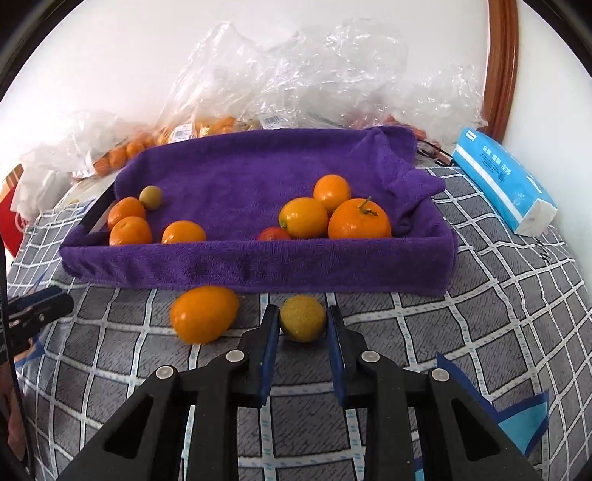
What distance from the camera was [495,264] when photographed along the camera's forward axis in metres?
0.144

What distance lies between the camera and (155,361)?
0.109m

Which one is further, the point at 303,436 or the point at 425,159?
the point at 425,159

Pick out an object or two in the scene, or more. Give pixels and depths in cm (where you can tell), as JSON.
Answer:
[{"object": "purple towel-lined tray", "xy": [260, 264], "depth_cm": 13.1}, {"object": "small yellow fruit", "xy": [302, 318], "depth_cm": 10.5}, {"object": "blue tissue pack", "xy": [502, 181]}, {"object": "oval orange fruit", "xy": [204, 313], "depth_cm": 11.0}]

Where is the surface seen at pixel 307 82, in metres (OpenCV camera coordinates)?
(0.014, -0.218, 0.268)

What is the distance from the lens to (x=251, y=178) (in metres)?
0.244

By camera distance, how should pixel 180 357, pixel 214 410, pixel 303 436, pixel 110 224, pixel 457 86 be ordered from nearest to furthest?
pixel 214 410, pixel 303 436, pixel 180 357, pixel 110 224, pixel 457 86

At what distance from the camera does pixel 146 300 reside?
0.139 metres

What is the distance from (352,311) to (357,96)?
0.916 feet

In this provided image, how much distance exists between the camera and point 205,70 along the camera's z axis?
0.290 metres

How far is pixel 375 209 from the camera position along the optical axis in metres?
0.143

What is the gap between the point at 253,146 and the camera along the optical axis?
27.8cm

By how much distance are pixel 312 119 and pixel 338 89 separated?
59 millimetres

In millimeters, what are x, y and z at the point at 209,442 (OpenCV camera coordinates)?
(-22, 49, 38)

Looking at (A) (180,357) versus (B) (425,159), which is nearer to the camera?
(A) (180,357)

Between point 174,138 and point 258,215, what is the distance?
275 millimetres

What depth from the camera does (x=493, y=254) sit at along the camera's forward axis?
0.151 metres

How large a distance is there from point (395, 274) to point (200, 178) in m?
0.233
